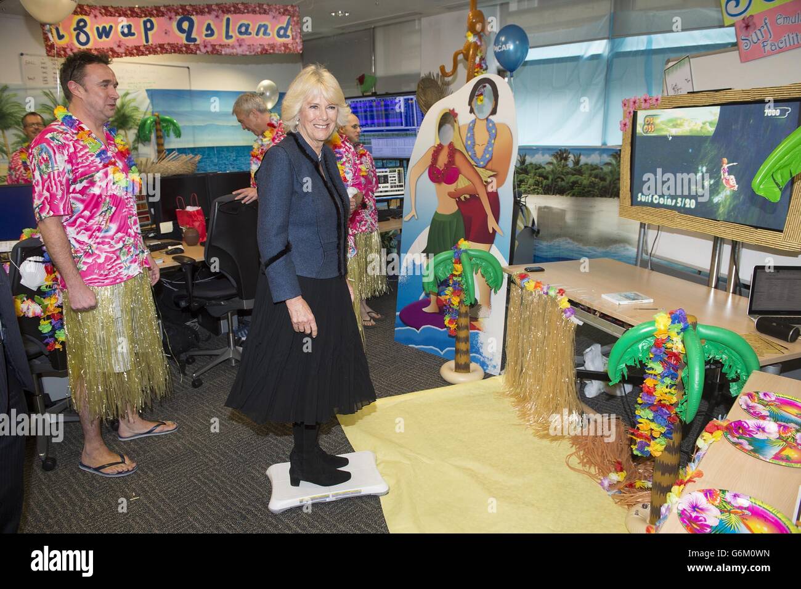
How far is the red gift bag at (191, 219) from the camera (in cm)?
400.4
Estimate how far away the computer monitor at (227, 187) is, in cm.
430.9
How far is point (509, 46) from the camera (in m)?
4.309
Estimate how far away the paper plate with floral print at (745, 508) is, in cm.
114.4
